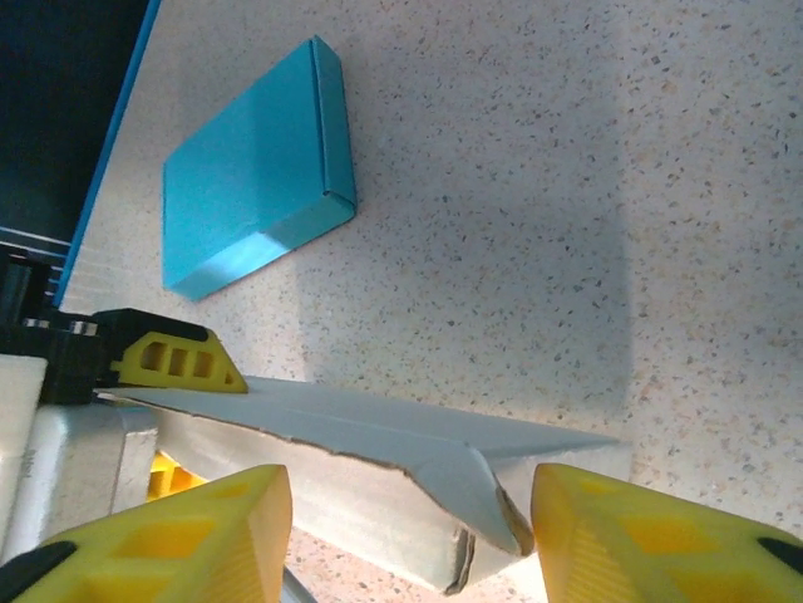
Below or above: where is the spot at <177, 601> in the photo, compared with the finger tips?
In the photo, the spot at <177, 601> is below the finger tips.
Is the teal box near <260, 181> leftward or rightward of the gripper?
Pretty sure it's left.
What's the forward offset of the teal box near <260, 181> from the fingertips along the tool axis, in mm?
Still 287 mm.
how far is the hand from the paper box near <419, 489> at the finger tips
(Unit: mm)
The paper box near <419, 489> is 4 mm away.
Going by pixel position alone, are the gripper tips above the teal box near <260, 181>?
No.
